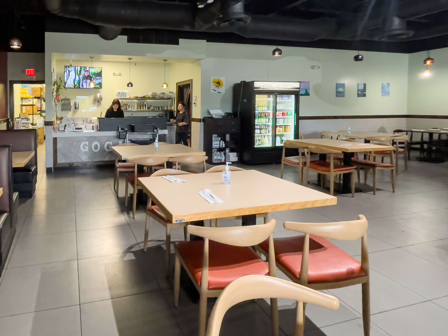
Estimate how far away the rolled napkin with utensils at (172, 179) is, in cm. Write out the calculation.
Edge pixels: (162, 176), (186, 181)
True size ≈ 20.5 cm
Size in the image = √((186 − 162)² + (181 − 176)²) = 25 px
Focal length ≈ 390 px
Depth = focal length × true size ÷ size in the image = 390 × 20.5 ÷ 25 = 319.8 cm
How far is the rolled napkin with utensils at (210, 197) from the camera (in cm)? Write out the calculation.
Edge pixels: (198, 192), (223, 201)
True size ≈ 17.7 cm
Size in the image = √((223 − 198)² + (201 − 192)²) = 27 px
Depth = focal length × true size ÷ size in the image = 390 × 17.7 ÷ 27 = 255.7 cm
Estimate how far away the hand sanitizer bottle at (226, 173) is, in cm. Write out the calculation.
Edge pixels: (226, 162), (226, 183)
True size ≈ 17.1 cm
Size in the image = 183 − 162 = 21 px
Depth = focal length × true size ÷ size in the image = 390 × 17.1 ÷ 21 = 317.6 cm
